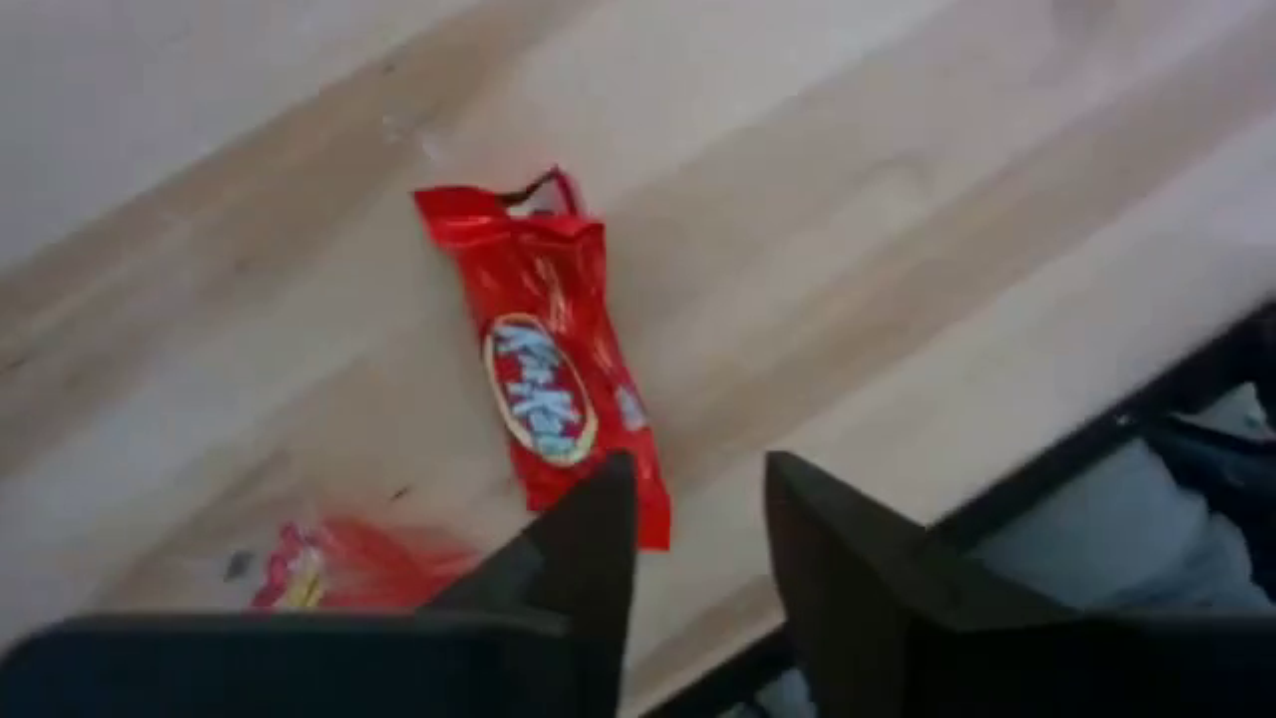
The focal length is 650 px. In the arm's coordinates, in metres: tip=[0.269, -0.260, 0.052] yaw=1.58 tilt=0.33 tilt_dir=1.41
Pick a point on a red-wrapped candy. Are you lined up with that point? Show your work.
Red-wrapped candy: at (539, 369)
Going straight down, the gripper lands at: (632, 383)
Error right in the picture ~ -0.020 m
Error up in the picture ~ 0.006 m
Picture right, in the arm's axes = (cos(yaw), sin(yaw)) = (cos(1.58), sin(1.58)) = (-0.009, 1.000)
Picture up, in the arm's axes = (-sin(yaw), cos(yaw)) = (-1.000, -0.009)
Move = error right * picture right + error up * picture up = -0.020 * (-0.009, 1.000) + 0.006 * (-1.000, -0.009) = (-0.006, -0.020) m
Goal = tip + move = (0.269, -0.260) + (-0.006, -0.020) = (0.263, -0.280) m
Distance to move = sqrt((-0.006)**2 + (-0.020)**2) = 0.021 m
Lined up (within 0.02 m)? 0.021 >= 0.02, so no
